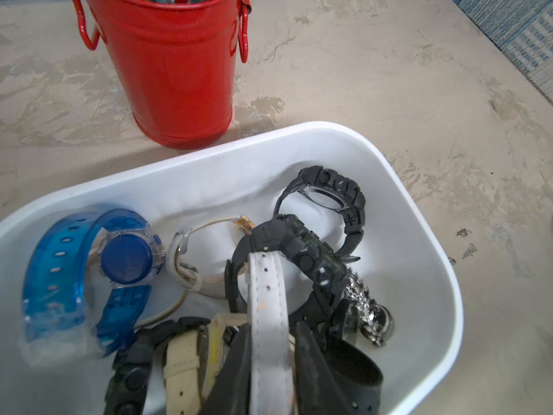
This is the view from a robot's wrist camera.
depth from camera for the white-strapped watch at (266, 305)
a) 14.6 cm b) 8.7 cm
b)
i need the depth for the surface at (302, 146)
a) 17.6 cm b) 27.1 cm
a)
Which object lies further away from the lens, the blue watch at (127, 255) or the surface at (207, 228)?
a) the blue watch at (127, 255) b) the surface at (207, 228)
b)
Could you estimate how far the surface at (67, 81) is from the camera?
a) 63.0 cm b) 11.8 cm c) 36.1 cm d) 20.6 cm
d)
How do the surface at (310, 39) and the surface at (10, 98) compare, which is closer to the camera?
a) the surface at (10, 98) b) the surface at (310, 39)
a)
